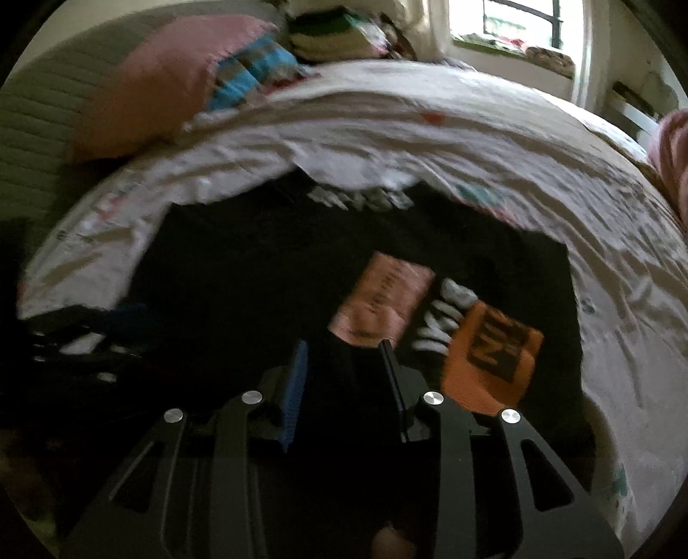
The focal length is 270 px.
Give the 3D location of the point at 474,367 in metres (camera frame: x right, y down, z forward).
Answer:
(0.071, 0.046, 0.125)

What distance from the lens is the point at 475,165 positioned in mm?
273

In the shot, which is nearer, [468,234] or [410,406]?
[410,406]

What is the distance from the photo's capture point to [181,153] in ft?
1.32

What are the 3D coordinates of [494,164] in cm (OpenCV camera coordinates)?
(19.2, -14.8, 26.8)

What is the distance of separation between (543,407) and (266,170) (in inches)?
13.97

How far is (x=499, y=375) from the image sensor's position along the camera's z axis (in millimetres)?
118

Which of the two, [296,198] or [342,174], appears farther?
[342,174]

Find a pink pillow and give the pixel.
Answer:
(171, 77)

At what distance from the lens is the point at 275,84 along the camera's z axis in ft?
2.00

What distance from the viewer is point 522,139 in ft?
1.00

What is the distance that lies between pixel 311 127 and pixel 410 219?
10.62 inches

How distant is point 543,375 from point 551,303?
5.5 cm

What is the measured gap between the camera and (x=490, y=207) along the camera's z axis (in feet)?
0.74

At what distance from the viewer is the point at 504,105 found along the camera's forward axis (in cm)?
50.5

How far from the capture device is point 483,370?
12.3 cm

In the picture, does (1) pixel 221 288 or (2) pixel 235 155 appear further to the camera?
(2) pixel 235 155

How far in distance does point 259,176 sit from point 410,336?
0.26m
